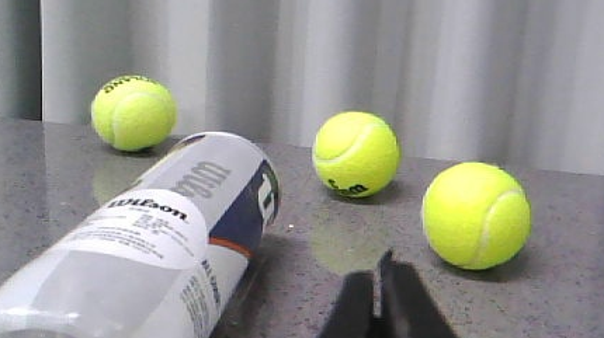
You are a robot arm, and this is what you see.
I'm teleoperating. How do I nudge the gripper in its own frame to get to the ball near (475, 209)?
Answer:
57 mm right, 115 mm down, 266 mm forward
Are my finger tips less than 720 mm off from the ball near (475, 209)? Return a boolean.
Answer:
True
